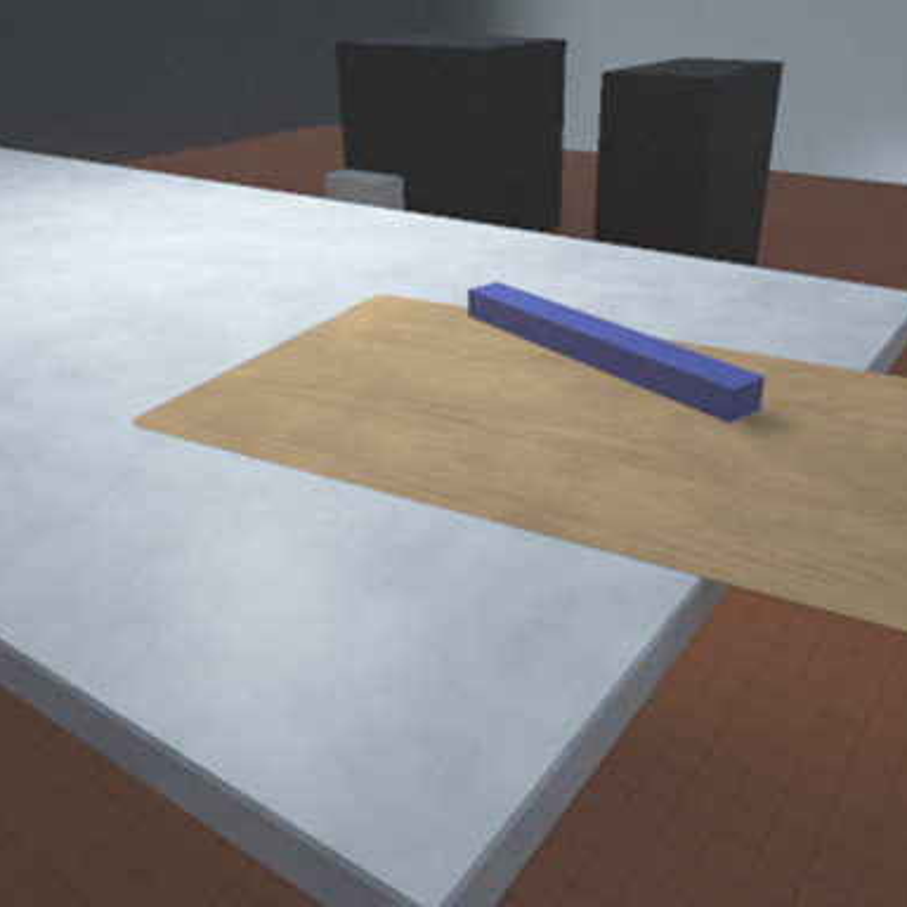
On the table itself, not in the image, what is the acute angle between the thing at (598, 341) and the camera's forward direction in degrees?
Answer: 37 degrees
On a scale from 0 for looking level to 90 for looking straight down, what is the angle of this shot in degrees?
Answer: 28 degrees
